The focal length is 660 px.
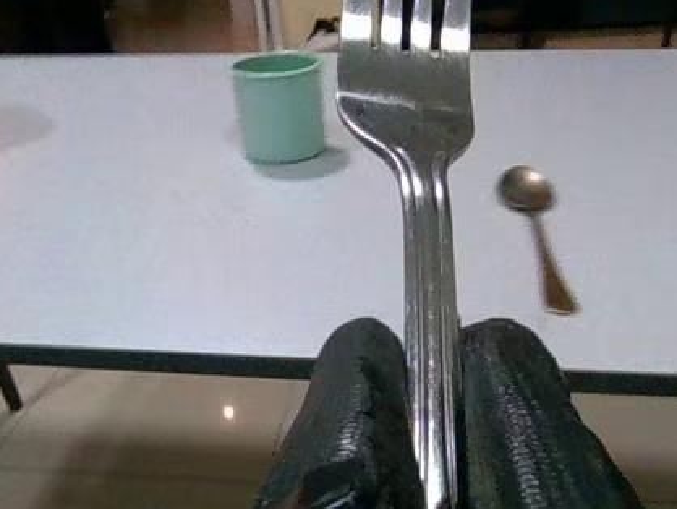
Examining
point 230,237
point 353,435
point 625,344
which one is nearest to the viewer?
point 353,435

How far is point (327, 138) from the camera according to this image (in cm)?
62.4

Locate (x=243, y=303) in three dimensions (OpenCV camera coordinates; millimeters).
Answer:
(-56, 30, 397)

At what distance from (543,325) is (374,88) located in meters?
0.265

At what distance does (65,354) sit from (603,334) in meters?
0.299

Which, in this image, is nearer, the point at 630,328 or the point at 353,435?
the point at 353,435

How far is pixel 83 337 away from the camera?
0.377 meters

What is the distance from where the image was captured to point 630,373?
0.324 meters

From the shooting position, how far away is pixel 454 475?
76 millimetres

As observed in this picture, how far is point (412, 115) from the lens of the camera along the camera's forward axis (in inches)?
4.89

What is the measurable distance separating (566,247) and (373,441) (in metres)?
0.392

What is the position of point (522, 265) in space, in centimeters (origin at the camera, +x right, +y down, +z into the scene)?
(11.6, 0.7, 41.2)

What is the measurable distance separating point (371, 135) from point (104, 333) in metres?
0.299

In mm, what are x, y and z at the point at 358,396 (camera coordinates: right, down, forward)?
(2, 16, 72)

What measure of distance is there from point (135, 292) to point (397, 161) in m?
0.329

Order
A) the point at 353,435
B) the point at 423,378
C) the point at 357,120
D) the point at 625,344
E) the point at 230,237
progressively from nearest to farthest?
the point at 353,435 → the point at 423,378 → the point at 357,120 → the point at 625,344 → the point at 230,237

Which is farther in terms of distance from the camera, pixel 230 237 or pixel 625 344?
pixel 230 237

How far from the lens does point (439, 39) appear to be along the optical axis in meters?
0.132

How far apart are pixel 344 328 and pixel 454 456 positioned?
0.082 ft

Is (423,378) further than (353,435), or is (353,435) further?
(423,378)

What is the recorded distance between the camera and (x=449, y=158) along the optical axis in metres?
0.120

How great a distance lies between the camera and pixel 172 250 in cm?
46.1

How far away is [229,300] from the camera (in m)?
0.401
